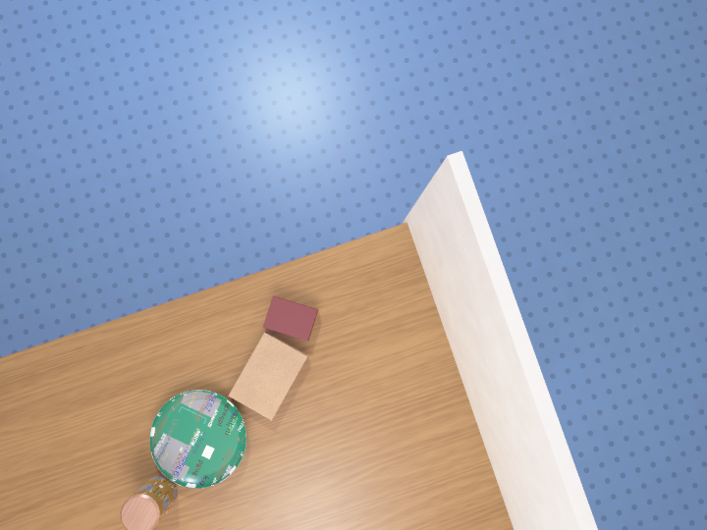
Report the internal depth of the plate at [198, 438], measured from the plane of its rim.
About 0.018 metres.
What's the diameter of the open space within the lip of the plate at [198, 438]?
About 0.197 metres.
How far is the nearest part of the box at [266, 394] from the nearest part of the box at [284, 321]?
About 0.009 metres.
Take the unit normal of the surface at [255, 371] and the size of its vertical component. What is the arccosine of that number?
About 0°.
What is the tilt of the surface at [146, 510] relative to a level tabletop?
About 0°.
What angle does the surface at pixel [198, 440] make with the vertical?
About 90°.
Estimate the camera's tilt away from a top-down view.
About 4°.
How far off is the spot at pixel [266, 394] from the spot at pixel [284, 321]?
About 0.155 metres.
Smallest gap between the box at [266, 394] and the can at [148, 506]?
About 0.212 metres.
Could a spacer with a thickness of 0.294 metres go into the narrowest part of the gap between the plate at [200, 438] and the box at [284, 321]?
No.
